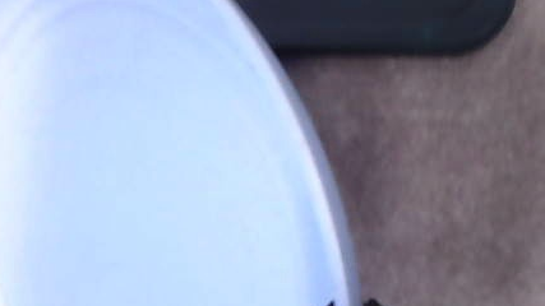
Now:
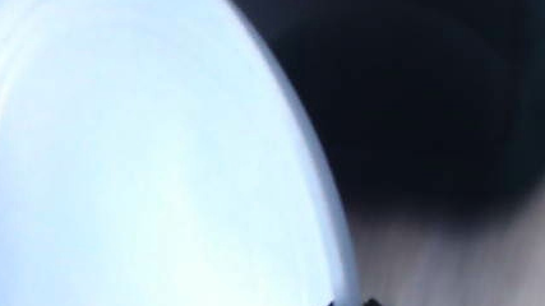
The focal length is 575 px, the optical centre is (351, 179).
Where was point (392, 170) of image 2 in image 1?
[389, 20]
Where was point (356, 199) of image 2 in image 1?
[356, 45]
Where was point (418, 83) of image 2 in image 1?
out of view
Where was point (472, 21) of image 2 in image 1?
out of view
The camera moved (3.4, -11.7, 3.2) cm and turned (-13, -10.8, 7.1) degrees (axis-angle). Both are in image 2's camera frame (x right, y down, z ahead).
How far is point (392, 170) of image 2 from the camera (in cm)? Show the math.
Same point in image 1: (389, 20)
Lens distortion: small
With the camera's turn undone = (389, 20) rotated by (13, 10.8, -7.1) degrees = (478, -151)
Parallax in y = -151 − 170 = -321 px
Pixels from centre = -151 − 179 = -330 px
Depth = (focal length × move down − pixels from centre × move ahead) ÷ parallax = (575 × (-11.7) − (-330) × 3.2) ÷ (-321) = (-6727.5 − (-1056)) ÷ (-321) = -5671.5 ÷ (-321) = 17.7 cm
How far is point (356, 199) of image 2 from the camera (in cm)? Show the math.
Same point in image 1: (356, 45)
Lens distortion: small
With the camera's turn undone = (356, 45) rotated by (13, 10.8, -7.1) degrees = (444, -114)
Parallax in y = -114 − 199 = -313 px
Pixels from centre = -114 − 179 = -293 px
Depth = (focal length × move down − pixels from centre × move ahead) ÷ parallax = (575 × (-11.7) − (-293) × 3.2) ÷ (-313) = (-6727.5 − (-937.6)) ÷ (-313) = -5789.9 ÷ (-313) = 18.5 cm
